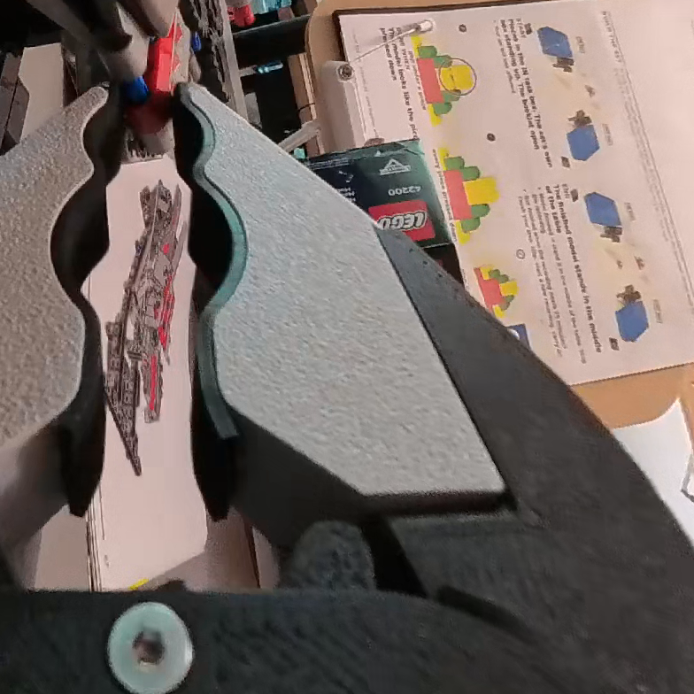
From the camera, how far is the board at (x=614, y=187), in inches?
Approx. 23.3in

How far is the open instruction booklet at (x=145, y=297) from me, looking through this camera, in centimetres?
Approx. 30.0cm

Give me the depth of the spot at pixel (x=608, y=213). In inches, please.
Approx. 23.2in

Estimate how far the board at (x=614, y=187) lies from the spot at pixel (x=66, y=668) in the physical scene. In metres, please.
Approx. 0.597m

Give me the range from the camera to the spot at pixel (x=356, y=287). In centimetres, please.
Approx. 9.0cm

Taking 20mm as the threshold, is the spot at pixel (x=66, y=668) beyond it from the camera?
Yes

